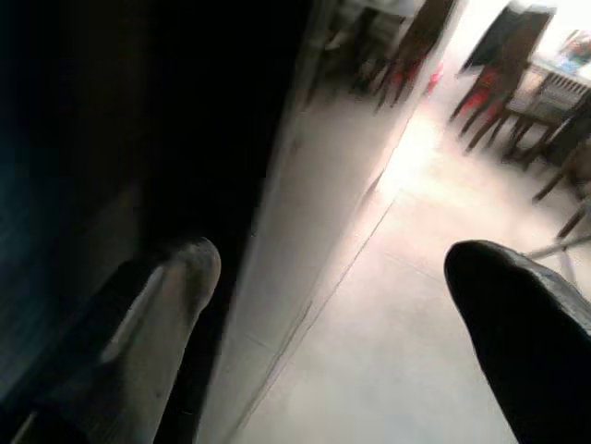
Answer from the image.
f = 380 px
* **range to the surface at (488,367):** 83 mm
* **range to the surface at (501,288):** 80 mm
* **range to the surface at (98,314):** 64 mm
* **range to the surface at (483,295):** 86 mm
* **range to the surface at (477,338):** 87 mm
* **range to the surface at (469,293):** 91 mm
